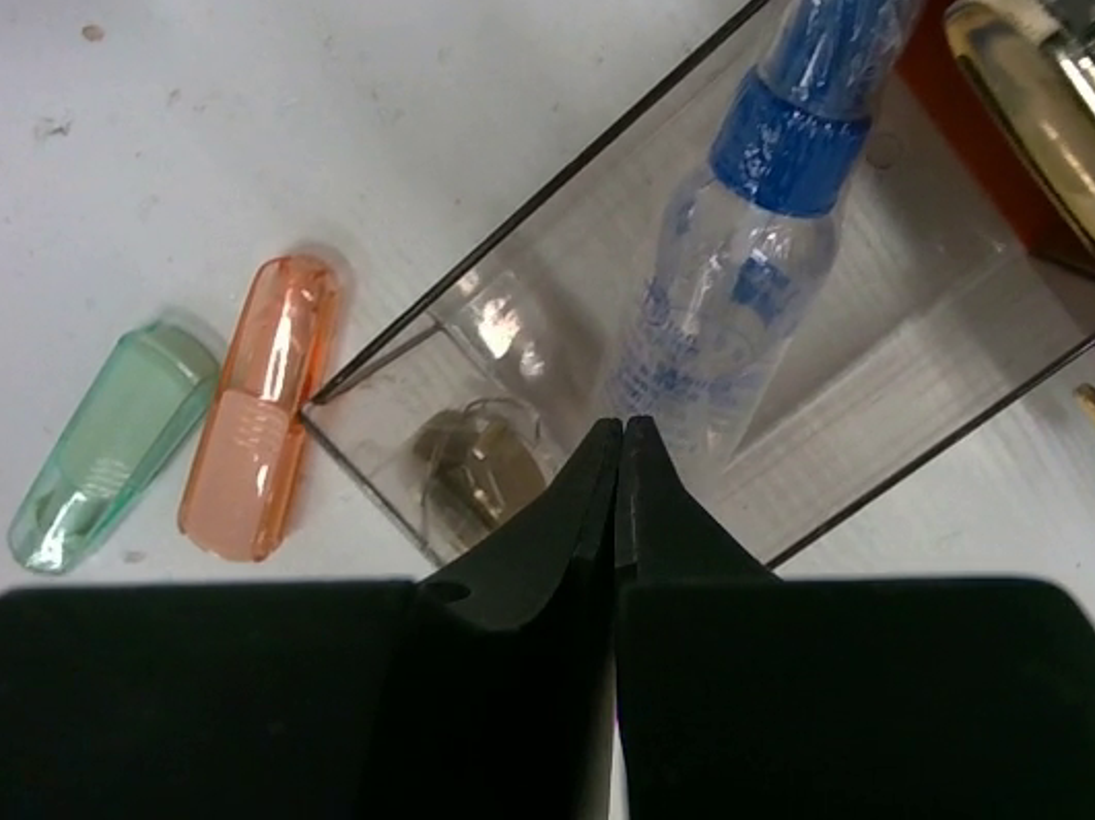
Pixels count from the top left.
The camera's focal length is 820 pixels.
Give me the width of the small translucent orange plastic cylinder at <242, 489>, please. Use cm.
2.2
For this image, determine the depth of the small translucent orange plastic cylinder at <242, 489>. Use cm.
21.1
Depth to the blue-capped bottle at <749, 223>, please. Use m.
0.131
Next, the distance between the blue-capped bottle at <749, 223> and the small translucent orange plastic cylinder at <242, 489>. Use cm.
15.8
